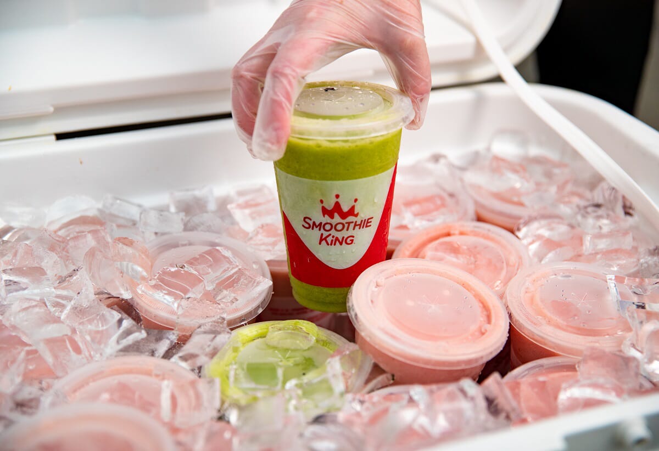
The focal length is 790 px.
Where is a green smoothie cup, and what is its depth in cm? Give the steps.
Position in the image: (338, 186)
Endpoints: (318, 309), (356, 82)
Span in pixels = sqrt((356 - 318)**2 + (309 - 82)**2) = 230 px
True span ~ 15.2 cm
Depth = focal length * true span / span in pixels = 790 * 15.2 / 230 = 52.2 cm
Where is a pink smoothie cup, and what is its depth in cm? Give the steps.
Position in the image: (134, 387)
Endpoints: (58, 381), (201, 395)
Span in pixels = sqrt((201 - 58)**2 + (395 - 381)**2) = 144 px
True span ~ 8.7 cm
Depth = focal length * true span / span in pixels = 790 * 8.7 / 144 = 47.7 cm
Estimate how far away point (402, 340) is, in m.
0.494
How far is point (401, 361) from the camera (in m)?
0.494
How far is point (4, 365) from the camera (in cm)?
49.4
